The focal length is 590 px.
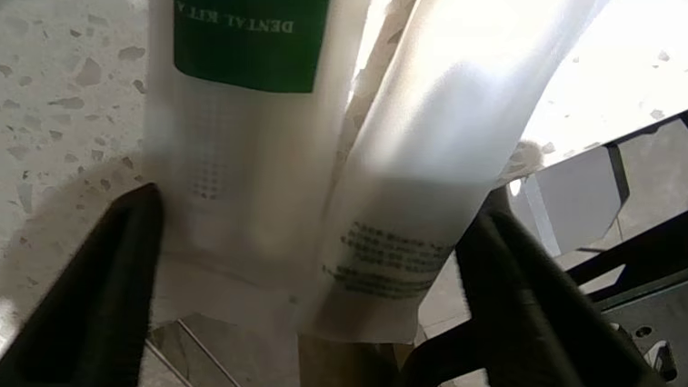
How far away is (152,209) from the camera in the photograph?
0.112 meters

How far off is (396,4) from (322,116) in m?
0.022

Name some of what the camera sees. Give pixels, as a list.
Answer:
- plain whitish packet (449, 129)

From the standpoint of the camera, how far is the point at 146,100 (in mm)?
115

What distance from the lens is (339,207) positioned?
4.62 inches

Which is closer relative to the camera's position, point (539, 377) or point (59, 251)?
point (539, 377)

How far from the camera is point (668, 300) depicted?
0.837ft

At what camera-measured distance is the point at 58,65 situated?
0.371ft

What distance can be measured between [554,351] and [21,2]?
0.357 feet

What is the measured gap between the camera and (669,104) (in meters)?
0.126

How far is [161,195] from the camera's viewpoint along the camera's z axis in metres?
0.119

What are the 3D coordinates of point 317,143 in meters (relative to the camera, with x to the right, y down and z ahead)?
(-0.005, -0.009, 0.110)

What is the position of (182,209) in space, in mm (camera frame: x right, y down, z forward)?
(-33, 3, 117)

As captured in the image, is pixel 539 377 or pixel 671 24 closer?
pixel 539 377

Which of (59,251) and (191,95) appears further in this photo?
(59,251)

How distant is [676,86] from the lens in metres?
0.125

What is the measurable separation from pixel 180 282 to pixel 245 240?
0.068 ft
